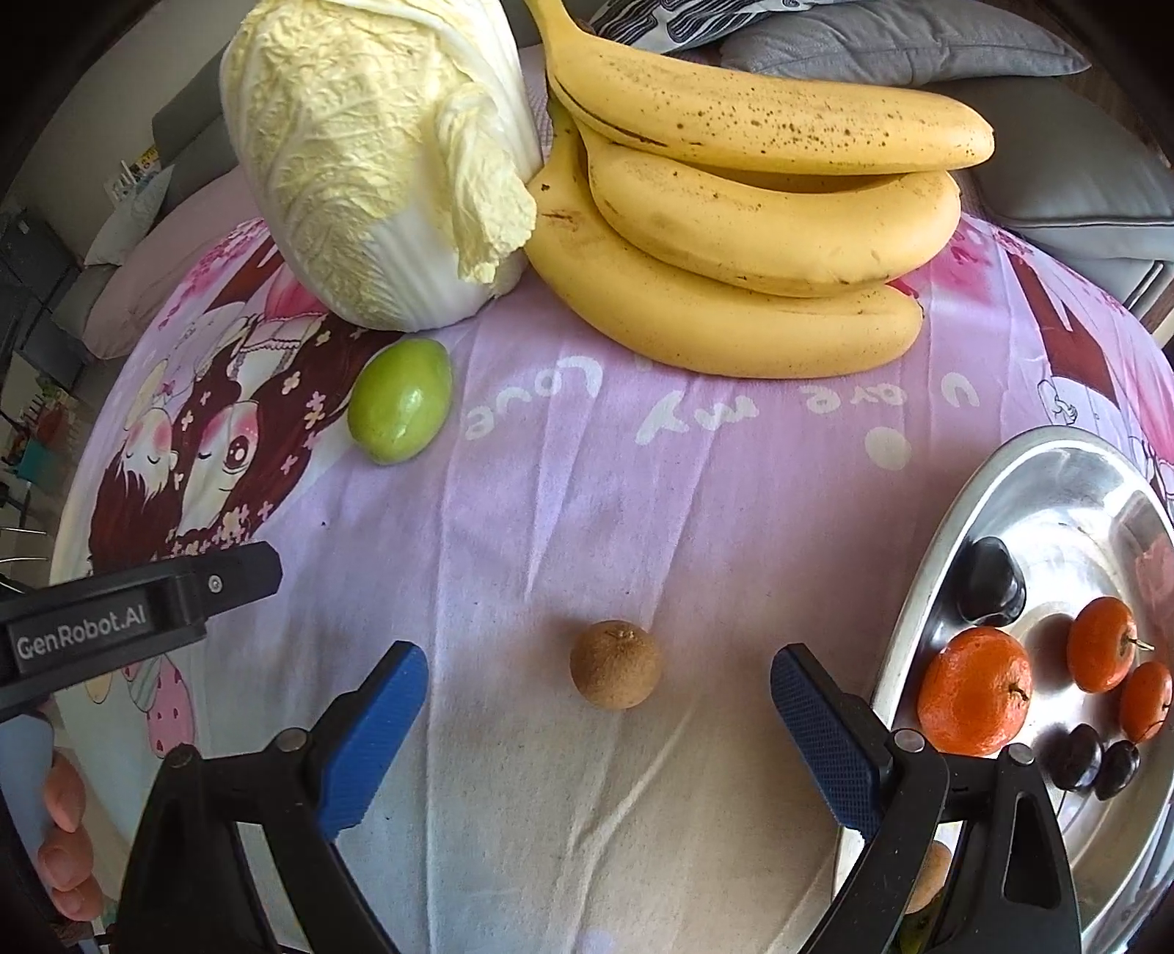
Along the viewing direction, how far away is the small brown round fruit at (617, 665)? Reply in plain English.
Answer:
11 cm or so.
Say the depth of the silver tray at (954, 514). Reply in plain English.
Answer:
Around 10 cm.
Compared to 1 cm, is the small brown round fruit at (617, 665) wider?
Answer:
yes
